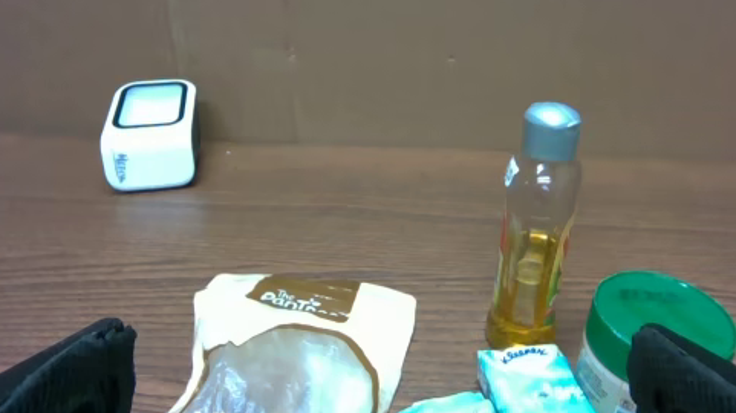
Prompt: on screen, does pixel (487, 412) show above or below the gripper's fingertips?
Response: Below.

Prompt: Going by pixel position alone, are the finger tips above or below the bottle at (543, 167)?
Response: Below.

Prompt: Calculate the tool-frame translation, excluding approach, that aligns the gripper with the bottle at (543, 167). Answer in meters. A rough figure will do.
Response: 0.08m right; 0.05m down.

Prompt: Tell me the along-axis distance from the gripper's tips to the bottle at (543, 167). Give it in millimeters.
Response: 180mm.

